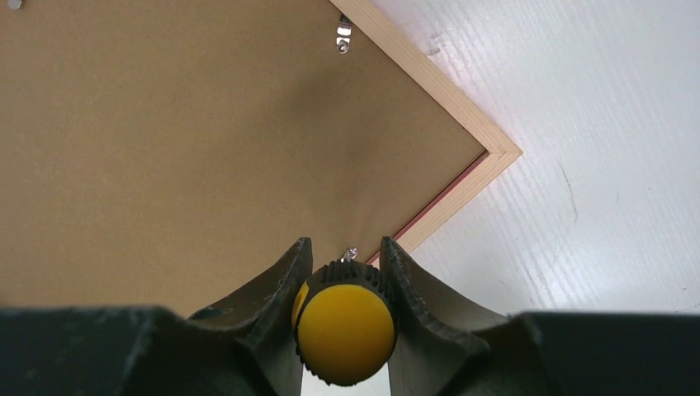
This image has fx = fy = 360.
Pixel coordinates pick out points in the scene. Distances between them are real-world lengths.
point-to-point distance the spot at pixel (x=444, y=318)–the spot at pixel (x=609, y=102)	221 mm
yellow-orange handle in frame	yep
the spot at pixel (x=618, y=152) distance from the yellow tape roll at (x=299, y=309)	can't see any yellow tape roll
viewer distance to the spot at pixel (x=18, y=374)	29 mm
